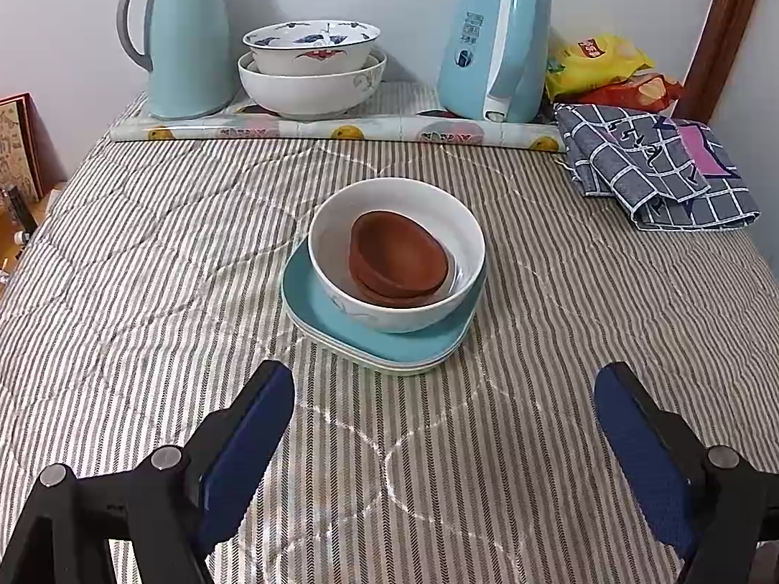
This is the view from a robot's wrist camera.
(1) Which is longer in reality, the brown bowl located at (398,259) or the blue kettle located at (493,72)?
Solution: blue kettle
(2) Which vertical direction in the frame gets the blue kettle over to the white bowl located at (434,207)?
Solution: down
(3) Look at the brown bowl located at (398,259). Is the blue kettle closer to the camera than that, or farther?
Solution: farther
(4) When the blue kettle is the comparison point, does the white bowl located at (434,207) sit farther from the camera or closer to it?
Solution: closer
